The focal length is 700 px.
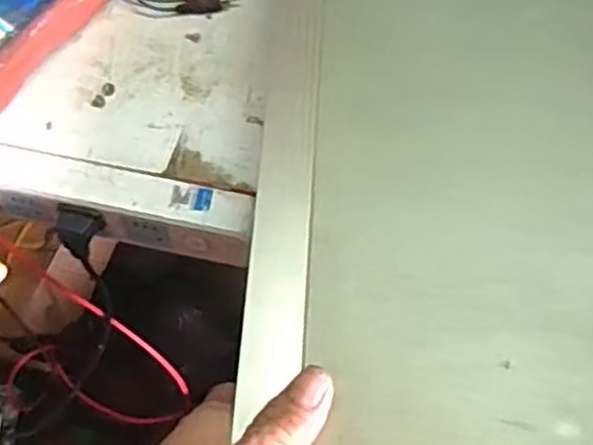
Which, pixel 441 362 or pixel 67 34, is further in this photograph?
pixel 67 34

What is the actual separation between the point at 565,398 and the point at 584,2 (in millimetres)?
254

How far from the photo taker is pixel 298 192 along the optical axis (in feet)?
1.25

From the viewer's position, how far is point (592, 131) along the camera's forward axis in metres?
0.38

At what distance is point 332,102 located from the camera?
0.41m

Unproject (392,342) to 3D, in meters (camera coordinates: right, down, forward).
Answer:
(0.047, 0.057, 0.338)

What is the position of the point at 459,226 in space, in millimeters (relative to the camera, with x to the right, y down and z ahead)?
(86, 2, 362)

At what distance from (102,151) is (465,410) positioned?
0.28 meters

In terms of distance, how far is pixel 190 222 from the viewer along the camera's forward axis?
0.44 meters

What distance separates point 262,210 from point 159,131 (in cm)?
13.0

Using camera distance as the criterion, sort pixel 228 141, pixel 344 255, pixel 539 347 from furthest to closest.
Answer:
pixel 228 141
pixel 344 255
pixel 539 347

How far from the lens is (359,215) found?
1.221 feet

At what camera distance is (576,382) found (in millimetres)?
316

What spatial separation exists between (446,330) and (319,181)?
0.349 feet

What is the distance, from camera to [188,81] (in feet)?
1.60

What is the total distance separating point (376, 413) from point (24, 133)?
0.988 ft

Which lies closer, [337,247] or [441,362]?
[441,362]

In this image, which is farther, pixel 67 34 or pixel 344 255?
pixel 67 34

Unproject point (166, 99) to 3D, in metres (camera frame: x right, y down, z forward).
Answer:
(-0.088, -0.086, 0.481)

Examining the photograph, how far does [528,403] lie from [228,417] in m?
0.14

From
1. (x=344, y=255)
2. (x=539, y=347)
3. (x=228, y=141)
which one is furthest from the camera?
(x=228, y=141)

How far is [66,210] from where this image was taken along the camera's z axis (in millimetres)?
453

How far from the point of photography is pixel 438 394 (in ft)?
1.06
